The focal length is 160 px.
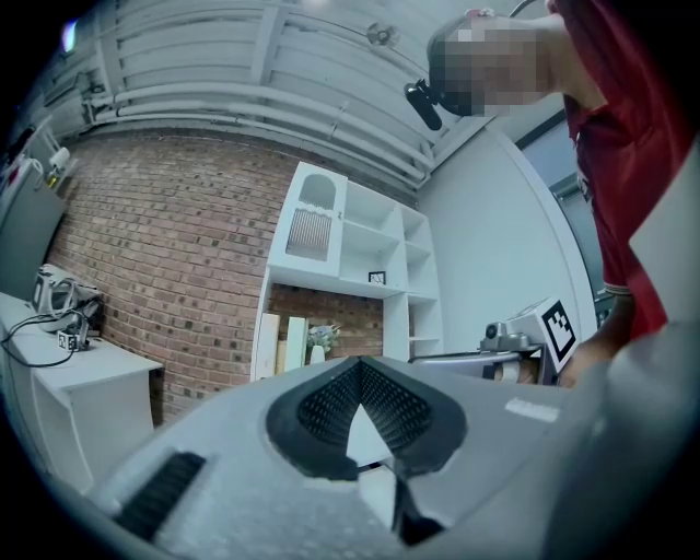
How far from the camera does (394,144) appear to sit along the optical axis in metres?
1.190

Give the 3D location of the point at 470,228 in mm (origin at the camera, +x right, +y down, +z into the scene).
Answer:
(1010, -432, 1216)

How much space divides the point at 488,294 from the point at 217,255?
181.7cm

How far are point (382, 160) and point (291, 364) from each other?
179.8 centimetres

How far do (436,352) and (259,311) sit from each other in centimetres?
103.8

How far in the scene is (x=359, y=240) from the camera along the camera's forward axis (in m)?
1.009

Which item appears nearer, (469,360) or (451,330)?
(469,360)

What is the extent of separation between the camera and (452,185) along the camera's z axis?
1.413 metres

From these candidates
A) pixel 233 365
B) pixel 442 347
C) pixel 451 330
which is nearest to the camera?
pixel 233 365

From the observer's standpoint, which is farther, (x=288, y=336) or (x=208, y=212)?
(x=208, y=212)

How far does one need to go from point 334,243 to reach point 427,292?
0.741m

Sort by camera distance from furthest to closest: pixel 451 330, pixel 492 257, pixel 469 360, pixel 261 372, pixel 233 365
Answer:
pixel 451 330 > pixel 492 257 > pixel 233 365 > pixel 261 372 > pixel 469 360

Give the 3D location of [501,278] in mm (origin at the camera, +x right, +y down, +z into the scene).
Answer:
(1059, 2, 950)

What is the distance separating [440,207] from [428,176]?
0.355 meters

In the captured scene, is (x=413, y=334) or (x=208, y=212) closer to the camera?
(x=208, y=212)

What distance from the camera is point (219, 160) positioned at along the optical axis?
908 millimetres

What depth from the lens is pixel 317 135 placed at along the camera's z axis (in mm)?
1175

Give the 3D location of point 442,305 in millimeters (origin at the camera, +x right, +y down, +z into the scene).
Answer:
(805, 251, 1382)

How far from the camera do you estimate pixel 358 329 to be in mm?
1041

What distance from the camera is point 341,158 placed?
1.448m

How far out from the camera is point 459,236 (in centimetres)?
131.0

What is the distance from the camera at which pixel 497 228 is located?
1.005 m

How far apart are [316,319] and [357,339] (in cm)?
29.2
